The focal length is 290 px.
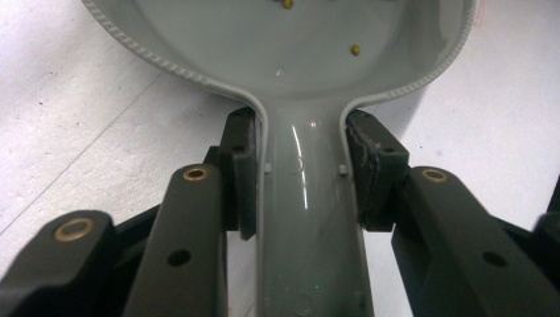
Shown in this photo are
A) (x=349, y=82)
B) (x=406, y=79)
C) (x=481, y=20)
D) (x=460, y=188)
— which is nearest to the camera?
(x=460, y=188)

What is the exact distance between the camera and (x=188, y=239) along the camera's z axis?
5.7 centimetres

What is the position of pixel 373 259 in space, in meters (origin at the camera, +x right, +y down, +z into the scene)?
(0.041, 0.045, 0.127)

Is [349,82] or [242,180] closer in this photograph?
[242,180]

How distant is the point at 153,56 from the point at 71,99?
54 millimetres

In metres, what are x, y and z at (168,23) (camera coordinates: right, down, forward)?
(-0.049, -0.060, 0.126)

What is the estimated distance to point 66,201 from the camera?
11.1cm

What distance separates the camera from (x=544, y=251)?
64 mm

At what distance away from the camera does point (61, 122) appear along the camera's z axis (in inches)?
4.62

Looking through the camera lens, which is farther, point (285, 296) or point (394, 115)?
point (394, 115)

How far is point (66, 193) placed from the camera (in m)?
0.111

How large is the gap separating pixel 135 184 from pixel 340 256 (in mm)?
86

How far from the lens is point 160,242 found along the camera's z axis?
0.184 ft

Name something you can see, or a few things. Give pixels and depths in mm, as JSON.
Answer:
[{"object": "grey pan", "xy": [297, 45], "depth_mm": 138}]

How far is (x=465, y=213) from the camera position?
0.064 metres

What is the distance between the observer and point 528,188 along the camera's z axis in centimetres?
15.3

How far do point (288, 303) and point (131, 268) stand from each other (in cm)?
4.1
